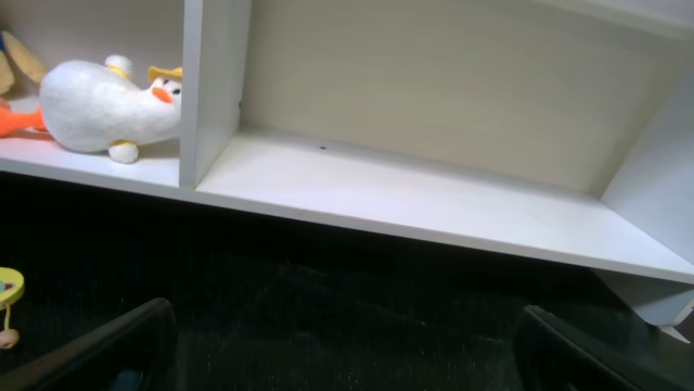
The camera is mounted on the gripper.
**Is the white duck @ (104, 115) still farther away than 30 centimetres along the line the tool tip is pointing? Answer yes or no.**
no

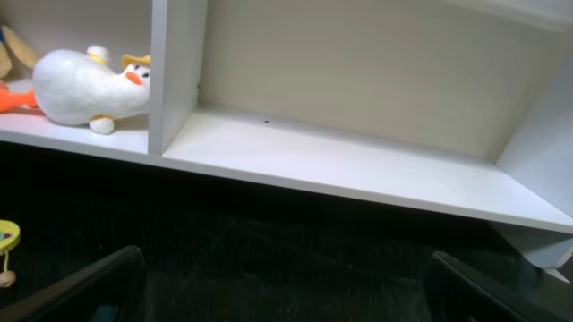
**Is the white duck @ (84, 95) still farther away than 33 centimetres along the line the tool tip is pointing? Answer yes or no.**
no

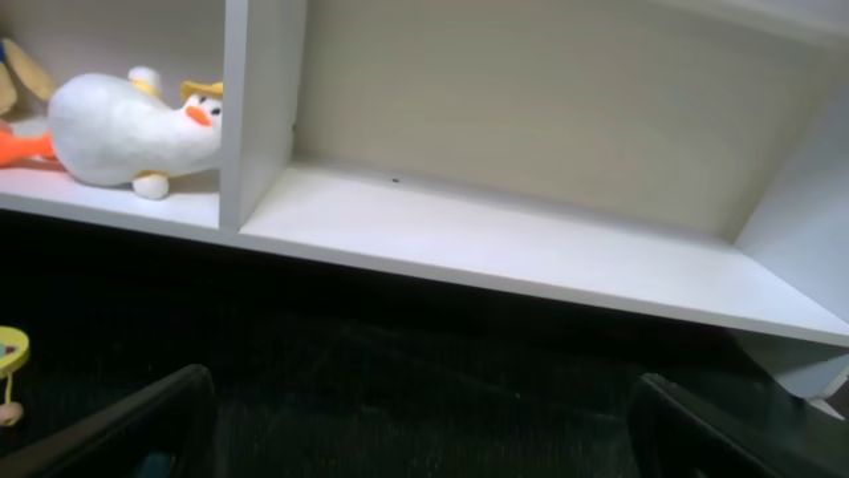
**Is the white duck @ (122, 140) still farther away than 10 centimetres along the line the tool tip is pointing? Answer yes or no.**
yes

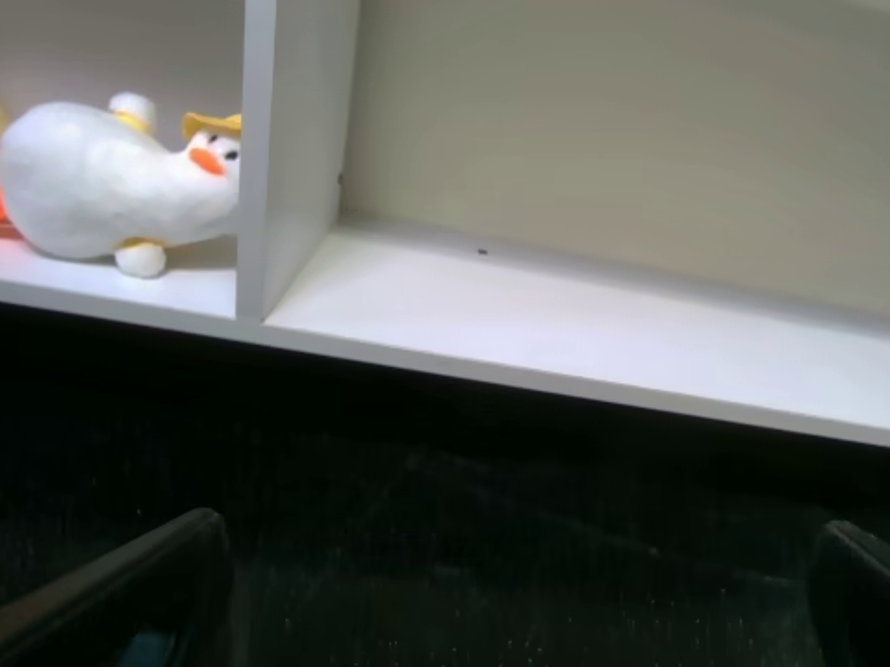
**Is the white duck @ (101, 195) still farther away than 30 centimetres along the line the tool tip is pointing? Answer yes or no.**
no

